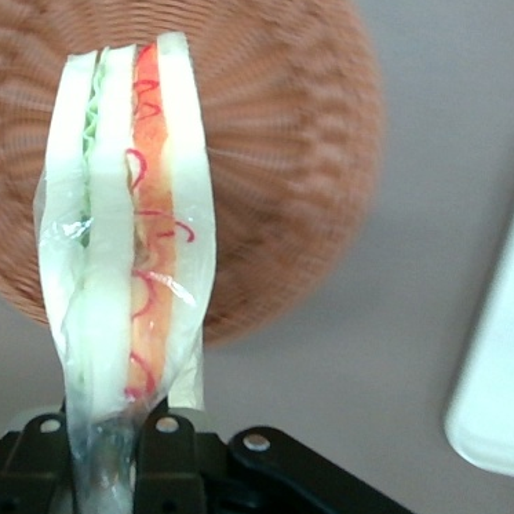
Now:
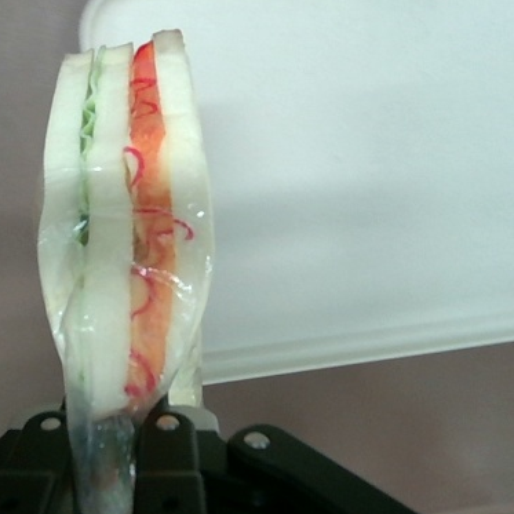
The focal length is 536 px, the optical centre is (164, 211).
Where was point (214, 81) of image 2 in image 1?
out of view
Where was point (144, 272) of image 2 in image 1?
moved
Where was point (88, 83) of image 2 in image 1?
moved
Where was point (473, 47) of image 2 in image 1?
out of view
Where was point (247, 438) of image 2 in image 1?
on the gripper
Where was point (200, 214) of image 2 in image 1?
moved
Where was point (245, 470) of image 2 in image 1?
on the gripper
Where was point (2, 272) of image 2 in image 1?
[379, 317]
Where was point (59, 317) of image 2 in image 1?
moved
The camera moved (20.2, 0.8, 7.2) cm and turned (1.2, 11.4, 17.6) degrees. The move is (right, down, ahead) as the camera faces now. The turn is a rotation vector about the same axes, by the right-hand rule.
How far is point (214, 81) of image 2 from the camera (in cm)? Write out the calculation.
Same point in image 1: out of view, so can't triangulate
Estimated depth: about 33.9 cm
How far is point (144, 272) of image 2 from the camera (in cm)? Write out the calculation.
Same point in image 1: it moved, so can't triangulate
Estimated depth: about 13.4 cm
